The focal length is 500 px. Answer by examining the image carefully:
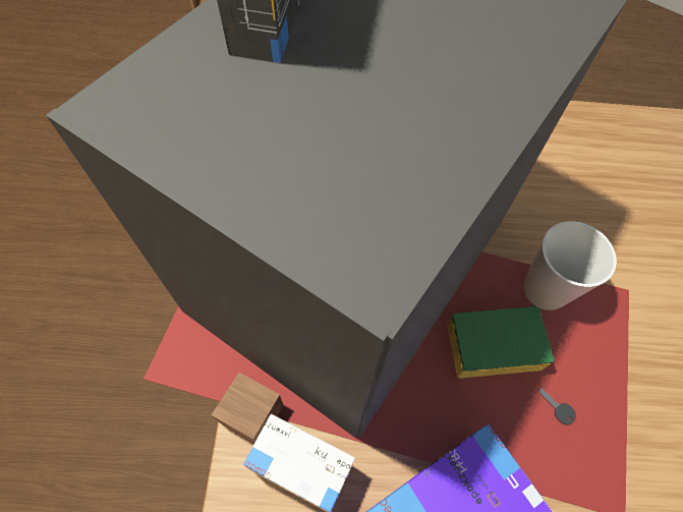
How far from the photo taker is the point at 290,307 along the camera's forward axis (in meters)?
0.345

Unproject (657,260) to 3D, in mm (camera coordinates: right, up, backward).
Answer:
(467, -6, -724)

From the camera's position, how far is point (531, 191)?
0.778 m

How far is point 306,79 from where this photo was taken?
0.377 meters

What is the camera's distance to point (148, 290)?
66.02 inches

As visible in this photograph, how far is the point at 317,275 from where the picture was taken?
0.300 metres

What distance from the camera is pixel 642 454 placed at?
0.595 metres

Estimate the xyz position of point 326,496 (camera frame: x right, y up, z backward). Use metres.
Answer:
(-0.015, -0.240, -0.499)

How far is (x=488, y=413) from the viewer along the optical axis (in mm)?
613

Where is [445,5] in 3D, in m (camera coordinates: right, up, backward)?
(0.088, 0.211, -0.423)

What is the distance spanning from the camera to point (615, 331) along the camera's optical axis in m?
0.667

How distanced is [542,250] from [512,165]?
29.6 centimetres

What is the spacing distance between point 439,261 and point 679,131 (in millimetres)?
782

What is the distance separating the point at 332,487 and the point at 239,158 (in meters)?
0.345

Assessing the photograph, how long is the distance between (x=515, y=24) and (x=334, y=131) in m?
0.192

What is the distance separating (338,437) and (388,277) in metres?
0.364

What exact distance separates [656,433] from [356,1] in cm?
60.5

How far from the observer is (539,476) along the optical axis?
579mm
